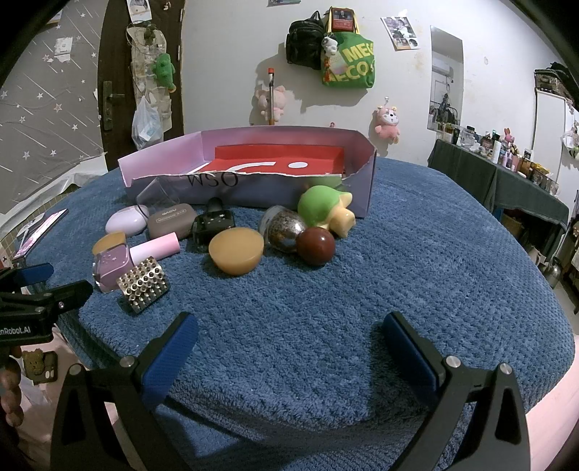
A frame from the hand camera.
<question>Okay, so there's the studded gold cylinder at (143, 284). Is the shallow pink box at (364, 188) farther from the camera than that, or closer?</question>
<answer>Farther</answer>
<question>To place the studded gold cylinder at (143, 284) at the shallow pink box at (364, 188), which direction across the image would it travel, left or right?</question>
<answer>Right</answer>
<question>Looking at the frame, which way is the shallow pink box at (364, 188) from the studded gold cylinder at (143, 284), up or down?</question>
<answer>Up</answer>
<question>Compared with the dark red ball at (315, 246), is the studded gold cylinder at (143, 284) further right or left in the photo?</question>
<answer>Left</answer>
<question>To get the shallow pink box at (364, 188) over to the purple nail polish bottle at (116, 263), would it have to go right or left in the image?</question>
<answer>Left</answer>
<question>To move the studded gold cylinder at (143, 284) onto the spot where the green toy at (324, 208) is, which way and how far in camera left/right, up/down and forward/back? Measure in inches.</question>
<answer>Right by 4.5 inches, up by 2.1 inches, forward by 2.1 inches</answer>
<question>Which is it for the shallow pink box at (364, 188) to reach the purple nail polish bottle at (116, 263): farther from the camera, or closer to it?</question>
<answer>Closer</answer>
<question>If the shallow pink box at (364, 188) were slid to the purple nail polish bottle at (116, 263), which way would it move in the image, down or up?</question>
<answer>Down</answer>
